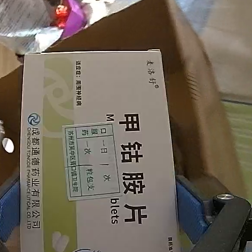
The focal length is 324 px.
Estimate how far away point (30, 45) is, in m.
1.195
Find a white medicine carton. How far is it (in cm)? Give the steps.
Pixel: (100, 164)
Edge pixels: (19, 166), (173, 163)
Size in the image = sqrt((173 - 19)^2 + (166 - 163)^2) = 154 px
Actual size: about 6.2 cm
Depth = focal length * actual size / size in the image = 324 * 6.2 / 154 = 13.0 cm
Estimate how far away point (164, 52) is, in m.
0.389
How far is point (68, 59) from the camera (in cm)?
14.2
